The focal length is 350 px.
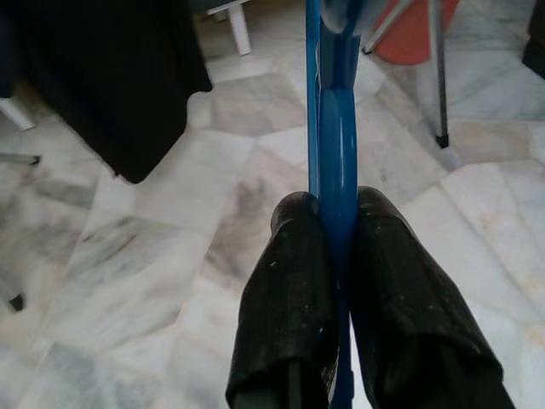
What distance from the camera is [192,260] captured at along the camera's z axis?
0.791 metres

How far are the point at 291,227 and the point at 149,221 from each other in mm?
844

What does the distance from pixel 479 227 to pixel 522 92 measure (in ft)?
1.454

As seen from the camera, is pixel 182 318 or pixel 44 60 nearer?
pixel 44 60

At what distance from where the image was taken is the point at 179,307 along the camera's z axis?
0.738m

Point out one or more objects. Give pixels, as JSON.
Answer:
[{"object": "blue hanger", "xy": [333, 120]}]

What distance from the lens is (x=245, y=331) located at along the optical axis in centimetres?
5.7

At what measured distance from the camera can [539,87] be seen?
36.16 inches

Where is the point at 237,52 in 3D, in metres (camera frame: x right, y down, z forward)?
(-0.119, -0.499, 1.157)

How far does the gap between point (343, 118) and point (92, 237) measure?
913 millimetres

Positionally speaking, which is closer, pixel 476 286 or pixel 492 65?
pixel 476 286

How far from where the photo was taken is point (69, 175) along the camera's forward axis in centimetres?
96.3

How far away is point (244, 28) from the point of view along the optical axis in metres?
1.068

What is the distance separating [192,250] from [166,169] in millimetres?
257

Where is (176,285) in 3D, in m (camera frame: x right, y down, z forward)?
(-0.213, 0.189, 0.765)

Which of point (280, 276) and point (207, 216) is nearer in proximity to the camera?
point (280, 276)

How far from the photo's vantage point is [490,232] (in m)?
0.745

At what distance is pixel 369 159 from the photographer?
867mm
